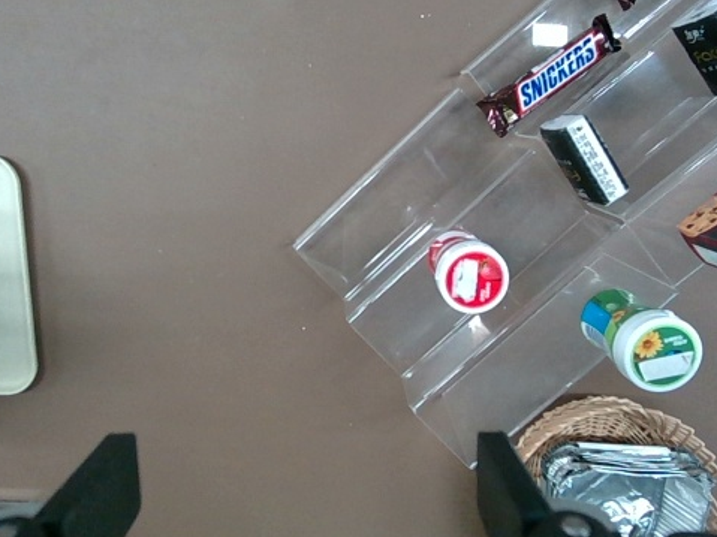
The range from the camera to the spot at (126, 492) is 0.13 m.
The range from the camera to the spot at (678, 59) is 0.56 m.
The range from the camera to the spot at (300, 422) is 0.65 m.
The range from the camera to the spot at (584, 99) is 0.53 m.
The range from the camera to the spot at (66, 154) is 0.58 m.
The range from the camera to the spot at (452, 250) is 0.42 m.
